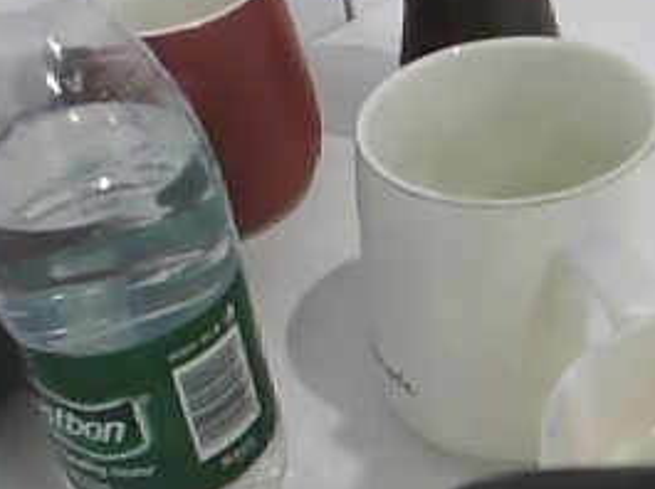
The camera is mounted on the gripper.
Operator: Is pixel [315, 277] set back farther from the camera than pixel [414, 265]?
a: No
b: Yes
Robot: b: Yes
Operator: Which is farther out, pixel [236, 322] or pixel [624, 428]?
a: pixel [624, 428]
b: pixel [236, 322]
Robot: b: pixel [236, 322]
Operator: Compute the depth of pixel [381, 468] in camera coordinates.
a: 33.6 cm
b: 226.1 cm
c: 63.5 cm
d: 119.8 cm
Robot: a: 33.6 cm
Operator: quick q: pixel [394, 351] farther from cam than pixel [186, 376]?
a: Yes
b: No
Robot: a: Yes
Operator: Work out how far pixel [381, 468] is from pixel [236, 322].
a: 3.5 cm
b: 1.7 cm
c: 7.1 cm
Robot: c: 7.1 cm
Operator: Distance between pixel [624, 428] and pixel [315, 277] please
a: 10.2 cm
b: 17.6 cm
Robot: b: 17.6 cm
